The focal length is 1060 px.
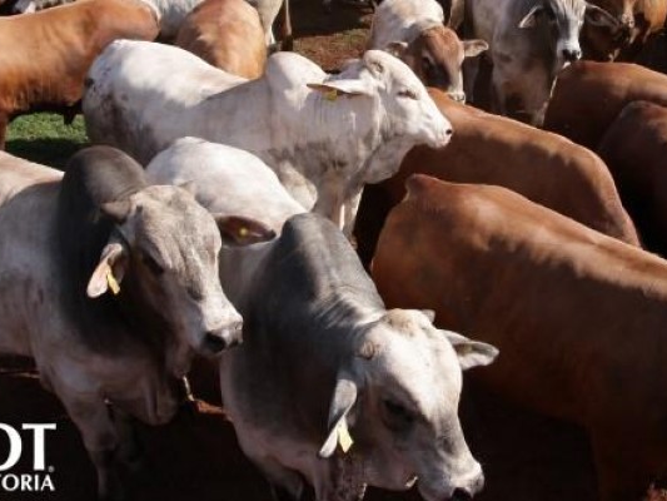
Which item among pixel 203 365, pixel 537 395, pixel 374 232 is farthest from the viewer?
pixel 374 232

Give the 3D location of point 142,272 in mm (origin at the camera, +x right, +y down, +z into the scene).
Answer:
(-881, 101, 4877)

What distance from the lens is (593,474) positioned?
6.33m

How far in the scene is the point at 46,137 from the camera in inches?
439

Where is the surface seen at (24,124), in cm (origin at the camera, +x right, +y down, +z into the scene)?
(-336, -137, 1150)

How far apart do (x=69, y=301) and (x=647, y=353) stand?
9.45 feet

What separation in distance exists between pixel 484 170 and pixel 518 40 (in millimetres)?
3138

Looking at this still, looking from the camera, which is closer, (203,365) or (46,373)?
(46,373)

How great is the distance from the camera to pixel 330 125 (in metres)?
7.23

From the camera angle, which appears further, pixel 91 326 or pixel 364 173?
pixel 364 173

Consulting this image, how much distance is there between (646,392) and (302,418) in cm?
173

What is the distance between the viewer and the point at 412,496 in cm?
608

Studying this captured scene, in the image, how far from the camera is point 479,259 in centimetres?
599

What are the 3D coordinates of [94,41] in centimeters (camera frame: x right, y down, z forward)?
(-233, -203, 1034)

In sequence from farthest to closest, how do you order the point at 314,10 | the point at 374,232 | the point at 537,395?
1. the point at 314,10
2. the point at 374,232
3. the point at 537,395

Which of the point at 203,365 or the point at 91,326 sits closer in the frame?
the point at 91,326

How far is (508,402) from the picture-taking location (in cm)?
686

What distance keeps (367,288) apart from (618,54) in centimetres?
791

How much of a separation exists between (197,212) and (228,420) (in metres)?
2.17

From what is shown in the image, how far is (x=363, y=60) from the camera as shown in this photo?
734 centimetres

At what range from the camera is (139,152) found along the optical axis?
310 inches

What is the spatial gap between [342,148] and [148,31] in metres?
4.22

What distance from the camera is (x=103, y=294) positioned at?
516 centimetres
